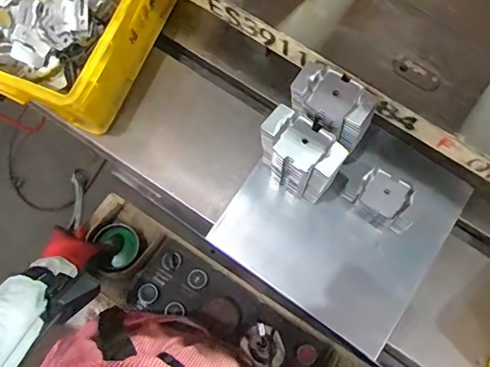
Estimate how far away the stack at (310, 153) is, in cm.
54.3
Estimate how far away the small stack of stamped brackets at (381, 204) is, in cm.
58.5
